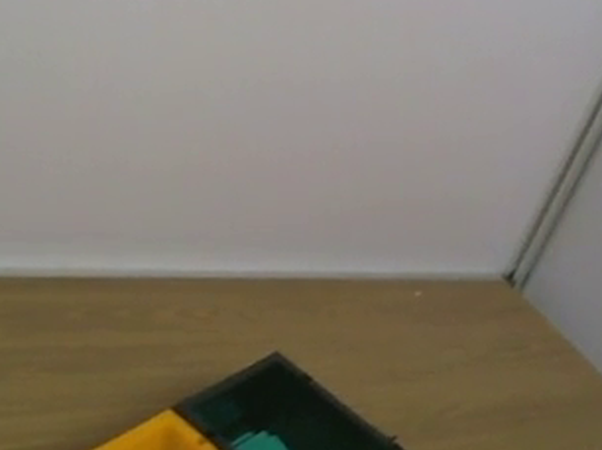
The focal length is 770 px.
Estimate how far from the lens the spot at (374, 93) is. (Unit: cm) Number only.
83.3

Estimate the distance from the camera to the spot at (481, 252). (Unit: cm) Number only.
106.4

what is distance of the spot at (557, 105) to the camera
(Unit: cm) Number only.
97.0

